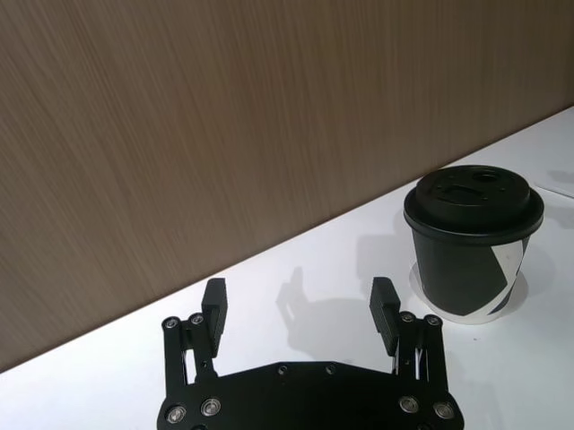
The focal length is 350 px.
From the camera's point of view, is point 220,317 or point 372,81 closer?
point 220,317

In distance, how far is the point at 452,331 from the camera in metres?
0.270

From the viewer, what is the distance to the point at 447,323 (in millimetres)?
277

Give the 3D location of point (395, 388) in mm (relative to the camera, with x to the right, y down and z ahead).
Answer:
(36, 56, 114)

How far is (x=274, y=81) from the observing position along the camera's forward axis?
35.2 centimetres

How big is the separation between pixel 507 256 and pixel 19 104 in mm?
367

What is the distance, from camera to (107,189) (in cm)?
31.8

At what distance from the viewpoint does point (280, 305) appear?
335 mm

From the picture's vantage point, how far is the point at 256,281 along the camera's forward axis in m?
0.372

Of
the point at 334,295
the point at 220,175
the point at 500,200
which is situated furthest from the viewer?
the point at 220,175

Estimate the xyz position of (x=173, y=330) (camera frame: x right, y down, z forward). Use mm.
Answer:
(-48, 49, 152)

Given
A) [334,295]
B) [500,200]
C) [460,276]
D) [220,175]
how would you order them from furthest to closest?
[220,175] → [334,295] → [460,276] → [500,200]

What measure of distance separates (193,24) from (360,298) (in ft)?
0.924

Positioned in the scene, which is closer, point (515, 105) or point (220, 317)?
point (220, 317)

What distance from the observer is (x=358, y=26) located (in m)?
0.369

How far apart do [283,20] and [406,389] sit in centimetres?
32.9

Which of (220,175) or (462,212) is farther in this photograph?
(220,175)

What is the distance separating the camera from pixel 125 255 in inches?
13.72

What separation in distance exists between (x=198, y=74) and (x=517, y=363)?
338 millimetres

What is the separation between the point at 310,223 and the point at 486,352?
9.43 inches

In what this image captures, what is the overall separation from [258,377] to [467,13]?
1.604ft

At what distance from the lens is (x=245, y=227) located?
40.0cm

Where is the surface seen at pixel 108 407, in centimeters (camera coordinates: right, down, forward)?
(-14.0, 15.0, 27.5)
